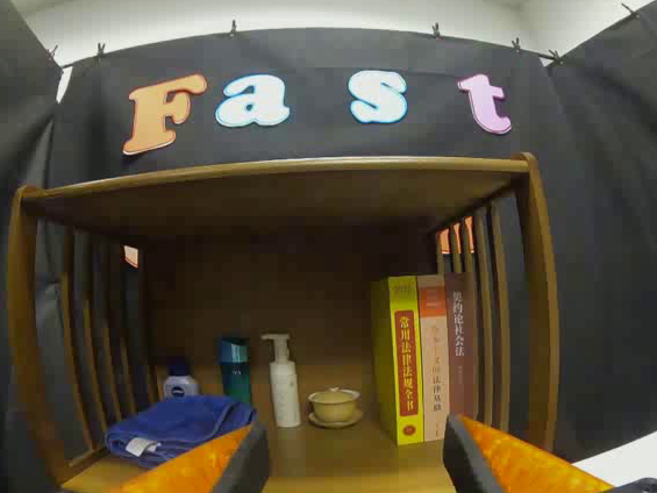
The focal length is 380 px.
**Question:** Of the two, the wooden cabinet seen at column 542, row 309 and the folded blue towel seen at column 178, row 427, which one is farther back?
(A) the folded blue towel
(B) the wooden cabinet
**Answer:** (A) the folded blue towel

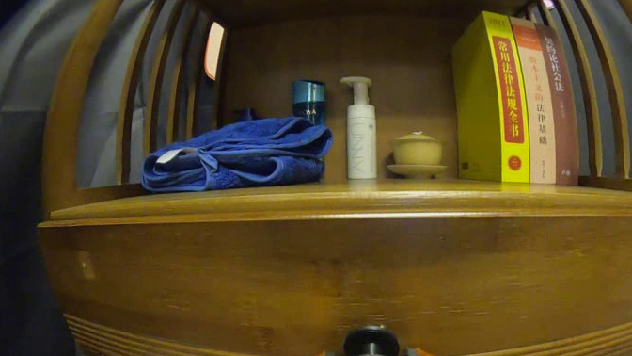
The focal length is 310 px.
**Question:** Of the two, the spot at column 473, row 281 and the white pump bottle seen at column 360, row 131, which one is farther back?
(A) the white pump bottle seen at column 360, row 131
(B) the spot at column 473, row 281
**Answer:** (A) the white pump bottle seen at column 360, row 131

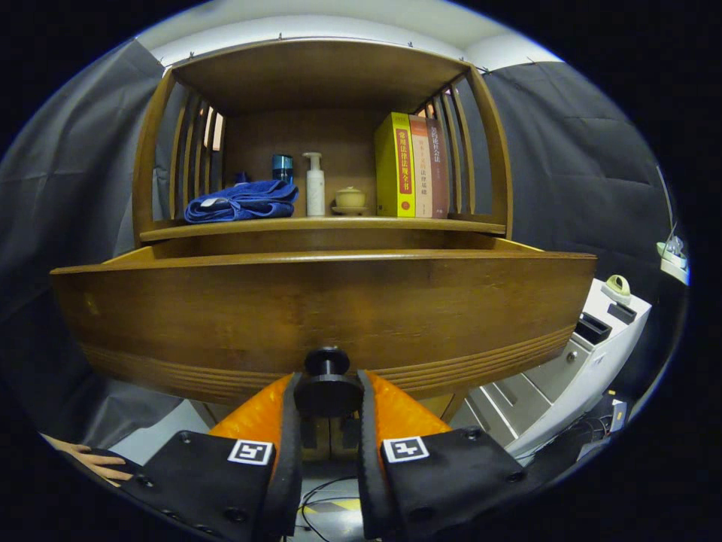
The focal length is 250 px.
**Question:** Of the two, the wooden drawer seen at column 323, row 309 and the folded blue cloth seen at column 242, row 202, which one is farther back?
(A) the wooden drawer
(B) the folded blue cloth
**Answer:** (B) the folded blue cloth

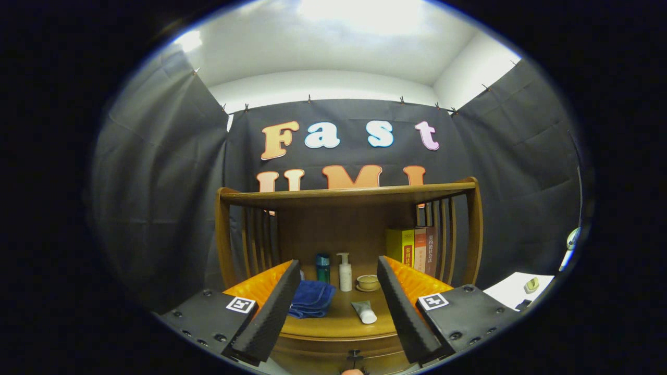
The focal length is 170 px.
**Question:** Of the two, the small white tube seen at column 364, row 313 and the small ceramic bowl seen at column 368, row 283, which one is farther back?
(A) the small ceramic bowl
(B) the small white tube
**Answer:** (A) the small ceramic bowl

